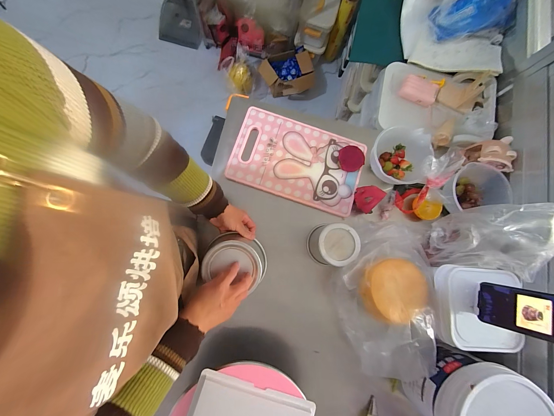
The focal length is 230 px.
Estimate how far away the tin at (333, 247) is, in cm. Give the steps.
Endpoints: (306, 245), (360, 245)
Real span ≈ 13.8 cm
Span in pixels = 360 − 306 = 54 px
Distance from the camera = focal length × real span ÷ span in pixels = 230 × 13.8 ÷ 54 = 58.8 cm
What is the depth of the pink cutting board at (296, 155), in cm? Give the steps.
Endpoints: (235, 141), (358, 182)
Real span ≈ 36.4 cm
Span in pixels = √((358 − 235)² + (182 − 141)²) = 130 px
Distance from the camera = focal length × real span ÷ span in pixels = 230 × 36.4 ÷ 130 = 64.4 cm
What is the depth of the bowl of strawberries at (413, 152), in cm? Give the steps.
Endpoints: (370, 155), (433, 155)
Real span ≈ 17.1 cm
Span in pixels = 433 − 370 = 63 px
Distance from the camera = focal length × real span ÷ span in pixels = 230 × 17.1 ÷ 63 = 62.4 cm
